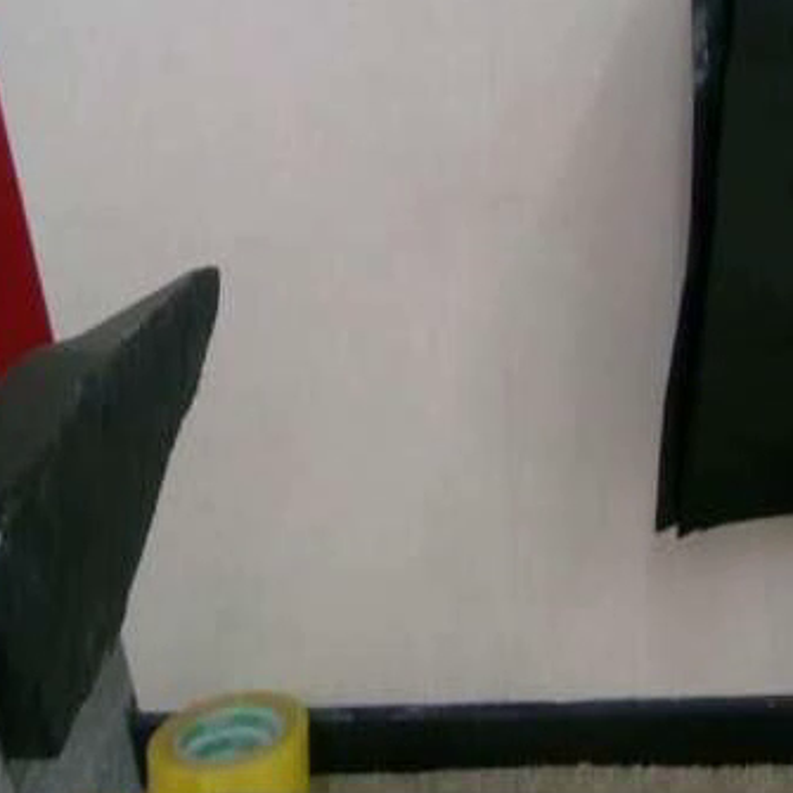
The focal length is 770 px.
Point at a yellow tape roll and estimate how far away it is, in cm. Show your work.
Position in the image: (237, 746)
Opposite edges: (147, 761), (306, 741)
Apparent span = √((306 − 147)² + (761 − 741)²) = 160 px
Physical span ≈ 11.7 cm
Distance = focal length × physical span / apparent span = 770 × 11.7 / 160 = 56.3 cm
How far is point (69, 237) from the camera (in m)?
0.545
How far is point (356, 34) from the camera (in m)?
0.496
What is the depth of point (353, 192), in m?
0.526
